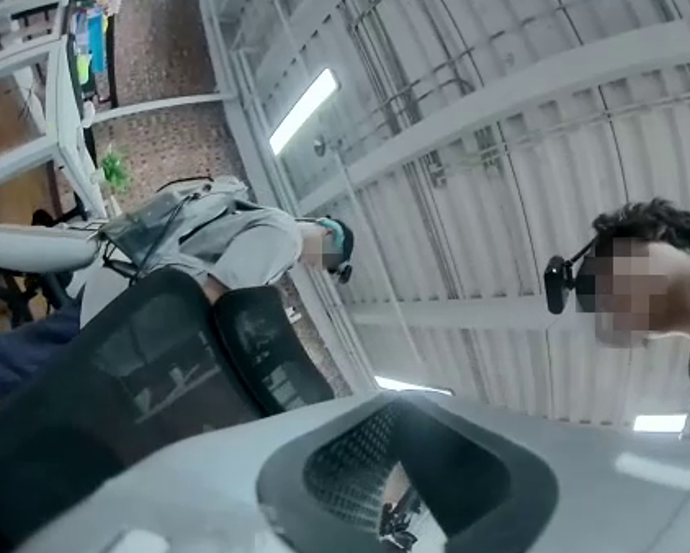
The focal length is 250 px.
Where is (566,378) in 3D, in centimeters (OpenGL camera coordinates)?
(186.4, -93.8, -154.5)

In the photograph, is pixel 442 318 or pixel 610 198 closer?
pixel 610 198

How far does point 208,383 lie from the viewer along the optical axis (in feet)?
1.247

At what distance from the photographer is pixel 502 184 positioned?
1.376 metres

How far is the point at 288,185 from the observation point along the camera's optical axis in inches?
101.76

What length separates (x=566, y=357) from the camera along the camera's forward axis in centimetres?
148.7

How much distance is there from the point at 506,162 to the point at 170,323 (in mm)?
1809

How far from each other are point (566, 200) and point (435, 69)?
1.271m

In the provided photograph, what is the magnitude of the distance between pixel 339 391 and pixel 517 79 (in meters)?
3.574

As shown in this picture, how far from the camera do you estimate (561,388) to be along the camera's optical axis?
63.34 inches

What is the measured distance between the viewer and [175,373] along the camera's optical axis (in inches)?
13.82

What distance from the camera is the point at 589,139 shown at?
863 mm

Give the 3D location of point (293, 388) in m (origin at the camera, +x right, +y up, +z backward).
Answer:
(-0.103, -0.216, -0.463)

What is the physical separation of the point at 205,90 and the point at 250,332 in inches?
138.66

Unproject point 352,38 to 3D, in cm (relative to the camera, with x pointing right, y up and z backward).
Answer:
(-2.5, 204.5, -161.6)

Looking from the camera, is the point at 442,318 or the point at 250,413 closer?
the point at 250,413

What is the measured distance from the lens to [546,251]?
4.384ft

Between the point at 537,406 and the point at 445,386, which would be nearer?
the point at 537,406

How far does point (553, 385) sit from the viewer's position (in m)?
1.660

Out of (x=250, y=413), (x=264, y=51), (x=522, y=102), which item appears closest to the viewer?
(x=250, y=413)

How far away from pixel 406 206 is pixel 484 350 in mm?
1560

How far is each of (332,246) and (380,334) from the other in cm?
228.5

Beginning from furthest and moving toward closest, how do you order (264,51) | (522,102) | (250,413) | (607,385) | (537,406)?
1. (264,51)
2. (537,406)
3. (607,385)
4. (522,102)
5. (250,413)
